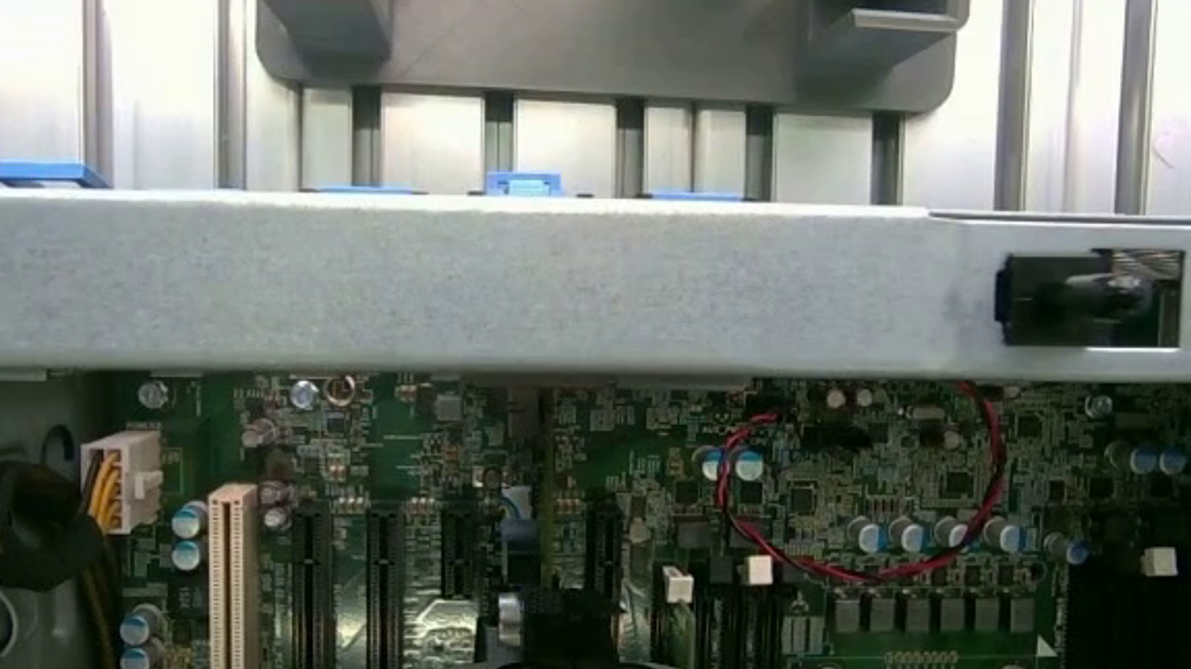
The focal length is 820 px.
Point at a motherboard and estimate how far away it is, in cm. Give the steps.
Location: (415, 498)
Endpoints: (120, 565), (1066, 581)
Span in pixels = √((1066 − 120)² + (581 − 565)²) = 946 px
Real span ≈ 27.4 cm
Depth = focal length × real span ÷ span in pixels = 820 × 27.4 ÷ 946 = 23.8 cm
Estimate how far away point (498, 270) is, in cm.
7.7
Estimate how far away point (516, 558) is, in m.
0.231
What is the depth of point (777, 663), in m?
0.236
